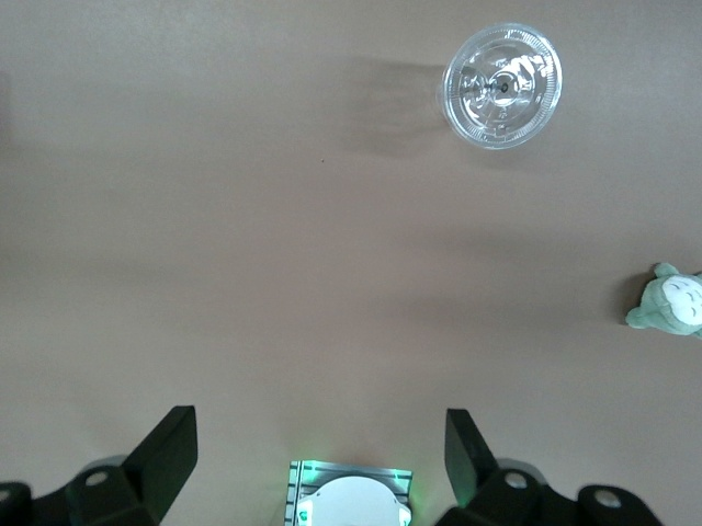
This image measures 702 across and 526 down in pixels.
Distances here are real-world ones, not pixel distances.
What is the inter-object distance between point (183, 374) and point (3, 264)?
0.27m

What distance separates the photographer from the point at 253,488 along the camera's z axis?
0.69 metres

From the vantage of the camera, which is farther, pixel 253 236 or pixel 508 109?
pixel 253 236

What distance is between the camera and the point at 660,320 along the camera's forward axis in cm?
53.5

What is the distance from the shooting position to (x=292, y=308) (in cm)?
58.0

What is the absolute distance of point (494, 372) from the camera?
2.029 ft

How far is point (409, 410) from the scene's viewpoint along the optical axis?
641 millimetres

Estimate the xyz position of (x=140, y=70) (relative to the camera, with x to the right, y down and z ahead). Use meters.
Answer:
(-0.240, -0.219, 0.474)

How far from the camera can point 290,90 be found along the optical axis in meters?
0.48

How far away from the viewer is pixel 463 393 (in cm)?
63.1

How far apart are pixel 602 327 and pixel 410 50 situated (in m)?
0.45

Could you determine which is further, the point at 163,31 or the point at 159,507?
the point at 163,31

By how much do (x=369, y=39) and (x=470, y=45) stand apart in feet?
0.53

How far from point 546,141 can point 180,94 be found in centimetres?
43.4

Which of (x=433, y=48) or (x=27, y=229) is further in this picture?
(x=27, y=229)

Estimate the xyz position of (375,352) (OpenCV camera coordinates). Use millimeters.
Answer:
(31, 125, 605)

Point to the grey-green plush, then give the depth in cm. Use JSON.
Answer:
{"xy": [668, 302], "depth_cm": 51.9}

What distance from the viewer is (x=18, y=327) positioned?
1.922ft
